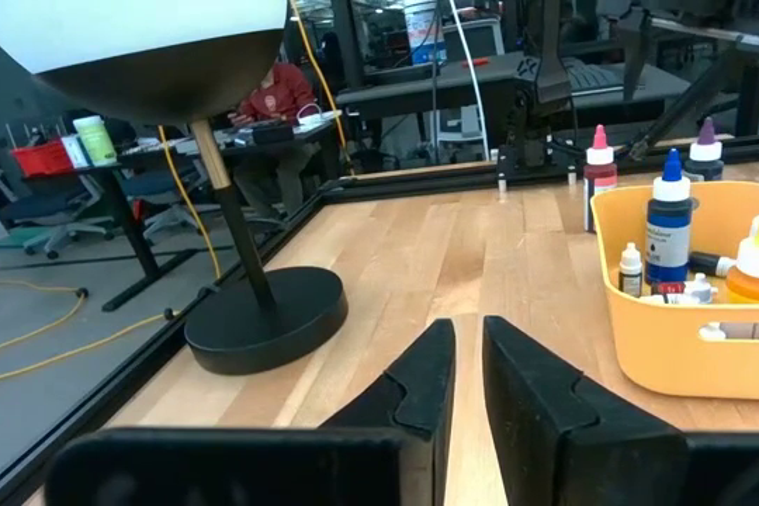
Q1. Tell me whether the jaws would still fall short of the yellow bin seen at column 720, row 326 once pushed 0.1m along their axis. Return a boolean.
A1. True

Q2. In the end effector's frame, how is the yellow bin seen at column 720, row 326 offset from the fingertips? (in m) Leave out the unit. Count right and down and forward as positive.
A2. [0.157, 0.071, 0.136]

